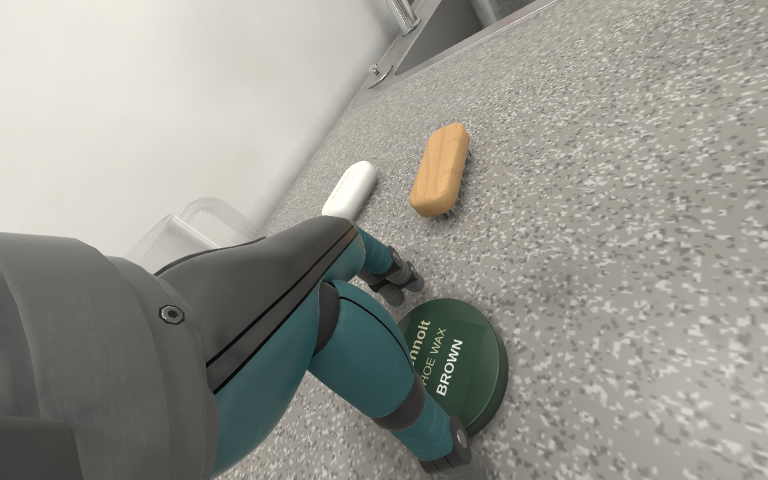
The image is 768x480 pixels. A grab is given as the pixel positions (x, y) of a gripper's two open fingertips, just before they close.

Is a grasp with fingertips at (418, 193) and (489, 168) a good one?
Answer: Yes

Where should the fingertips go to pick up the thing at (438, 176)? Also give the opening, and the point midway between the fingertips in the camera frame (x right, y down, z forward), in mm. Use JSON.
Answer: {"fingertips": [[410, 208], [473, 223]], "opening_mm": 75, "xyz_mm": [45, -21, 253]}

